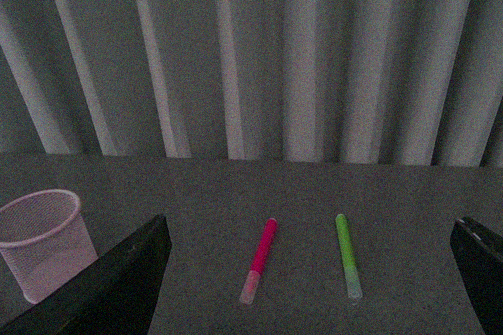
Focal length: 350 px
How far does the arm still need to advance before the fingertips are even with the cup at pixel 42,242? 16.3 centimeters
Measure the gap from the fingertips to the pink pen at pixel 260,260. 34.7 centimeters
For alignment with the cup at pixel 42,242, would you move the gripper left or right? left
